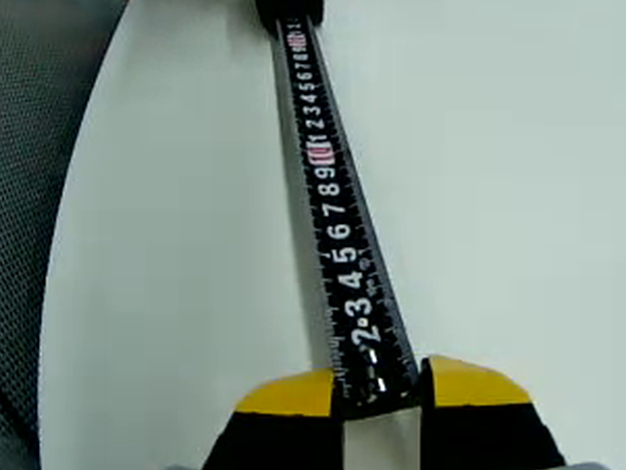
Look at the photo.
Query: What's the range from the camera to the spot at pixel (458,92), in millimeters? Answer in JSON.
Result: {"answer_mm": 209}
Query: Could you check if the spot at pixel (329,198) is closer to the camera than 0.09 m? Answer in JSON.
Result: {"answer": false}
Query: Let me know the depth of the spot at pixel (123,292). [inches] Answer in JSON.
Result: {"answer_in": 7.2}
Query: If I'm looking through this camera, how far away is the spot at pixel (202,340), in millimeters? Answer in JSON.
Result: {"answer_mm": 165}
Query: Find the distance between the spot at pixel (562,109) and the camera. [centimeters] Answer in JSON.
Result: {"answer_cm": 19.0}
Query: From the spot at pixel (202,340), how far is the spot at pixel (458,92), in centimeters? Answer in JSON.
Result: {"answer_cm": 17.0}
